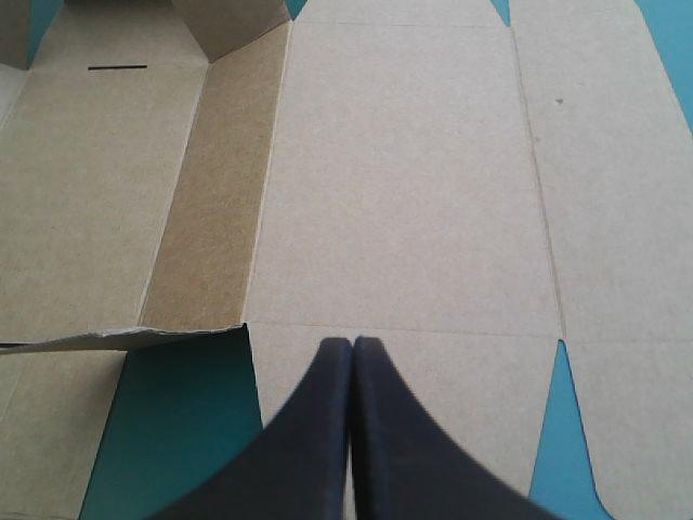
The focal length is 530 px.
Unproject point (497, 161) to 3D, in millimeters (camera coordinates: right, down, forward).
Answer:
(90, -43, 317)

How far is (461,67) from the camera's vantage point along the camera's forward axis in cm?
35.9

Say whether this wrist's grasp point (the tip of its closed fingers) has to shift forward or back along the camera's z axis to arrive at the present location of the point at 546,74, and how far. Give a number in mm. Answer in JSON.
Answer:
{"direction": "forward", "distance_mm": 238}

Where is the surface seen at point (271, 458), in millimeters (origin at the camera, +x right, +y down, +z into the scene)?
(-10, 30, 73)

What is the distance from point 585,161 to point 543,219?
0.05 metres

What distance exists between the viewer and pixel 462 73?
14.04 inches

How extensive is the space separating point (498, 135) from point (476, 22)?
0.359ft

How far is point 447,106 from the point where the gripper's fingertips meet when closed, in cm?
25.6

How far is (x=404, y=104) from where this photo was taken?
0.35 metres

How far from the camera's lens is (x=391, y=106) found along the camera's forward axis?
0.35m

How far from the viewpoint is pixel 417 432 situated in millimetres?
81

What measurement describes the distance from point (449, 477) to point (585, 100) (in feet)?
1.09

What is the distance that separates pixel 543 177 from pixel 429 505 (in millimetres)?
281

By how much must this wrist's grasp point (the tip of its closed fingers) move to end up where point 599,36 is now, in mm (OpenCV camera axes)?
(176, -171, 255)

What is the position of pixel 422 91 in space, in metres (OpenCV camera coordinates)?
(0.051, -0.094, 0.352)

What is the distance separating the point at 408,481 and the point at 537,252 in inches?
9.58

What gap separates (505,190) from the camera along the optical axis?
0.31m

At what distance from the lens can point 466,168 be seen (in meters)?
0.32

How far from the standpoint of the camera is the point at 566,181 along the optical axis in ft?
1.03

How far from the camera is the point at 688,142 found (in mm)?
329

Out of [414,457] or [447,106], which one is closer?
[414,457]

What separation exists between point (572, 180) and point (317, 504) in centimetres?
29.6
